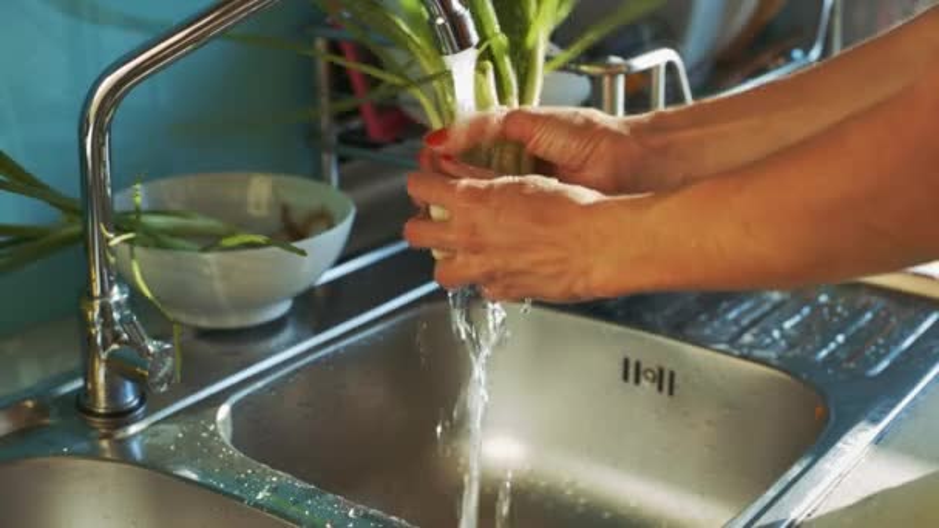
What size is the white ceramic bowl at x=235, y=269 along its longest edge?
In real life, the white ceramic bowl at x=235, y=269 is about 0.20 m long.
